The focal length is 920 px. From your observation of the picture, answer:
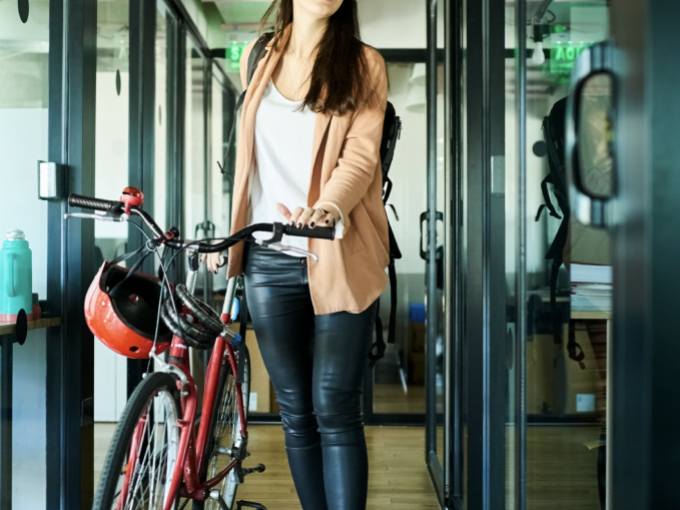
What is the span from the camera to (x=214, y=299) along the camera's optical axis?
5196mm

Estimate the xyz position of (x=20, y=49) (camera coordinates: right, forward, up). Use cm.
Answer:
(-79, 235, 51)

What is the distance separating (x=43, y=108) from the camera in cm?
252

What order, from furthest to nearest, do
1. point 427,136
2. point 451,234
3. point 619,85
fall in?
point 427,136, point 451,234, point 619,85

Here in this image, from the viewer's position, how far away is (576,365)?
4.53ft

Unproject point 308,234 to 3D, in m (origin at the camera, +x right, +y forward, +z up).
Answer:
(-0.06, 1.83, 0.04)

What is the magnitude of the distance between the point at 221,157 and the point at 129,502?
4358 mm

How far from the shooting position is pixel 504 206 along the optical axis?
6.84ft

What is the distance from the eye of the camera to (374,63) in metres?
2.19

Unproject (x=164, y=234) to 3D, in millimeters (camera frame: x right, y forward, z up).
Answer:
(-340, 1815, 38)

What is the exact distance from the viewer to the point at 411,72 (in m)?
5.02

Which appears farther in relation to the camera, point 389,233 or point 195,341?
point 389,233

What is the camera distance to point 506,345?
198cm

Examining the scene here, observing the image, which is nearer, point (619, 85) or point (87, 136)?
point (619, 85)

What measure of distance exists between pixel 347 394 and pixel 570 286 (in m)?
0.82

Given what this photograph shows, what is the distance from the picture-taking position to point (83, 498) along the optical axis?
2.71 m

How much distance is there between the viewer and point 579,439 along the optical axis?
1364mm

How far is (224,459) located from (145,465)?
63cm

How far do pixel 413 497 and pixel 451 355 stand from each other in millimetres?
572

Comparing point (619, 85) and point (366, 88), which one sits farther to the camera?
point (366, 88)

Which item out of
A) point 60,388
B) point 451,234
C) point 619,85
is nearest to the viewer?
point 619,85

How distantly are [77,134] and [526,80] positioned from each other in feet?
4.75

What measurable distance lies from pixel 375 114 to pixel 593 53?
122 centimetres
